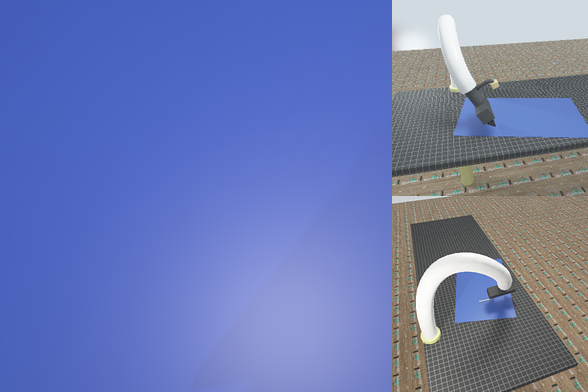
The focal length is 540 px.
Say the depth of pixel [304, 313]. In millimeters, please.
171
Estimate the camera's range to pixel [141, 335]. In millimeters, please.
171
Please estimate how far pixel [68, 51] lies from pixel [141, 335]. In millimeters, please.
111
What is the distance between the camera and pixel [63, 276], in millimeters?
180
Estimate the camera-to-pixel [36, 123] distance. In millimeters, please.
202
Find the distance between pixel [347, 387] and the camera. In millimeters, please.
162
